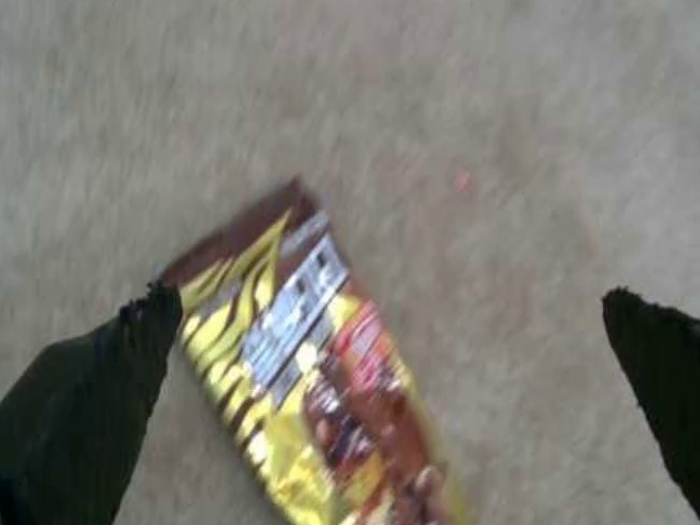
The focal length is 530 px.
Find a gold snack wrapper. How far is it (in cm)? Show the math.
Pixel: (290, 349)
Edge pixels: (263, 481), (419, 397)
Apparent size = sqrt((419 - 263)^2 + (481 - 397)^2) = 177 px
Real size: about 6.8 cm
Depth = focal length * real size / apparent size = 530 * 6.8 / 177 = 20.4 cm
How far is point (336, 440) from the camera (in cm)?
19.3
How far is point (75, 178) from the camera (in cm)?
19.1
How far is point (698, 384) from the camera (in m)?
0.094
